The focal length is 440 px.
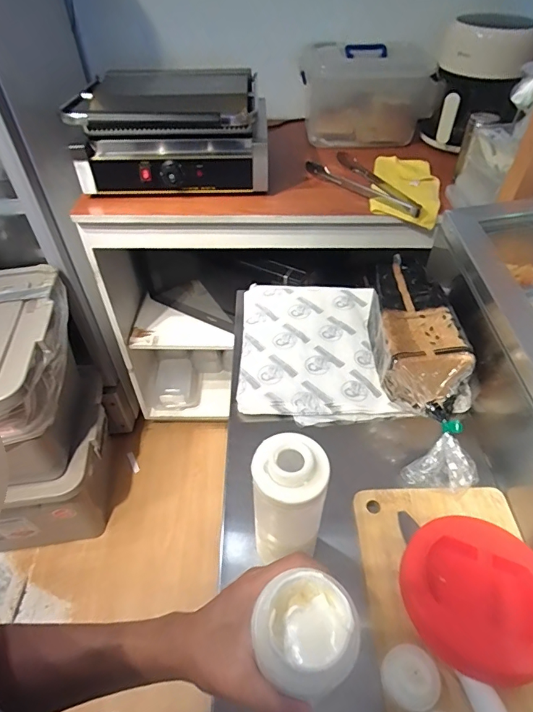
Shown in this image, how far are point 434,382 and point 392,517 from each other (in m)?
0.196

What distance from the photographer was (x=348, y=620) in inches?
10.35

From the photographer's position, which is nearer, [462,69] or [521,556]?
[521,556]

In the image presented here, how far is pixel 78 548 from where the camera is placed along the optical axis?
4.595 ft

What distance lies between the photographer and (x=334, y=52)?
3.806 feet

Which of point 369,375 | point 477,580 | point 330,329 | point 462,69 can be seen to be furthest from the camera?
point 462,69

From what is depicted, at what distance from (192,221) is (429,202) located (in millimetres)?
539

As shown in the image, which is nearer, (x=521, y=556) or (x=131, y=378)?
(x=521, y=556)

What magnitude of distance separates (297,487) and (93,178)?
868 millimetres

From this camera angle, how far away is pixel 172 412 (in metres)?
1.607

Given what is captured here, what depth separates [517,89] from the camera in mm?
830

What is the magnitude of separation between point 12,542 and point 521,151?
166.3 centimetres

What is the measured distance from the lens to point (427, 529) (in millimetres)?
519

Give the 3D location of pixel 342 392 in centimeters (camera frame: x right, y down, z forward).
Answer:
(12.2, 5.9, 69.9)

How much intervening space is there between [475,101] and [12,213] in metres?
1.223

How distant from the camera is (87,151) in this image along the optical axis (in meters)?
0.954

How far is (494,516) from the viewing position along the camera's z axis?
0.571 m

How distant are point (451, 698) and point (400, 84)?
132.1cm

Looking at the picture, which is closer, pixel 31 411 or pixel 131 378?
pixel 31 411

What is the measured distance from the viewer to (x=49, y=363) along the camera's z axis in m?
0.950

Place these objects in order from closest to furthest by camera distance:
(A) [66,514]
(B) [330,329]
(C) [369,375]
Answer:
(C) [369,375]
(B) [330,329]
(A) [66,514]

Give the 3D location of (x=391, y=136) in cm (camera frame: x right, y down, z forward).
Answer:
(35.3, -61.9, 122.9)

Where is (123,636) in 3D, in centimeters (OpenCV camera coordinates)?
(-11.1, 21.8, 33.9)
